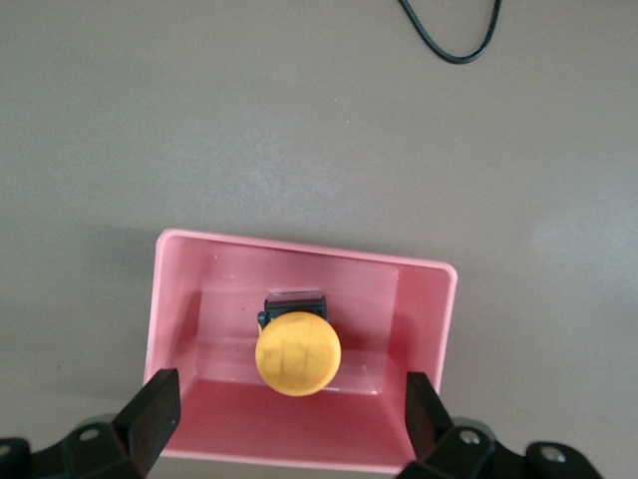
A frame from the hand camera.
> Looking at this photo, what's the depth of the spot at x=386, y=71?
9.9 in.
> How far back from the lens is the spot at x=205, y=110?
9.5 in.
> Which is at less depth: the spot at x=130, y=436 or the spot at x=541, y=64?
The spot at x=130, y=436.
